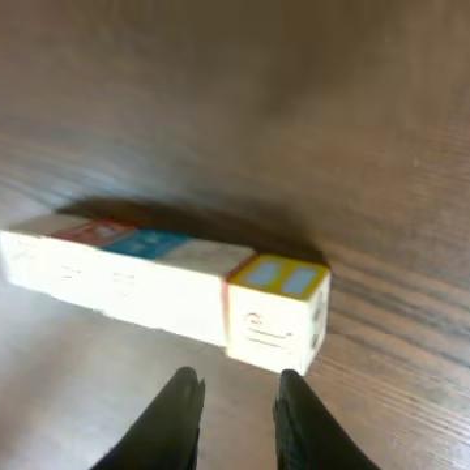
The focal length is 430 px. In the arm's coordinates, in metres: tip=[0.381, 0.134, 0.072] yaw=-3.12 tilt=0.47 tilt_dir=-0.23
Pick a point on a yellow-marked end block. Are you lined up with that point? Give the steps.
Yellow-marked end block: pixel (278, 287)
Where the gripper would land: (309, 291)
Offset right in the picture ~ -0.010 m
Offset up in the picture ~ -0.001 m
Picture right, in the arm's axes = (cos(yaw), sin(yaw)) = (cos(-3.12), sin(-3.12)) = (-1.000, -0.022)
Picture up, in the arm's axes = (-sin(yaw), cos(yaw)) = (0.022, -1.000)
Move = offset right * picture right + offset up * picture up = -0.010 * (-1.000, -0.022) + (-0.001) * (0.022, -1.000) = (0.010, 0.001) m
New position = tip + move = (0.381, 0.134) + (0.010, 0.001) = (0.391, 0.135) m
Distance to move = sqrt(0.010**2 + 0.001**2) = 0.010 m
Lined up (within 0.02 m)? 0.010 < 0.02, so yes
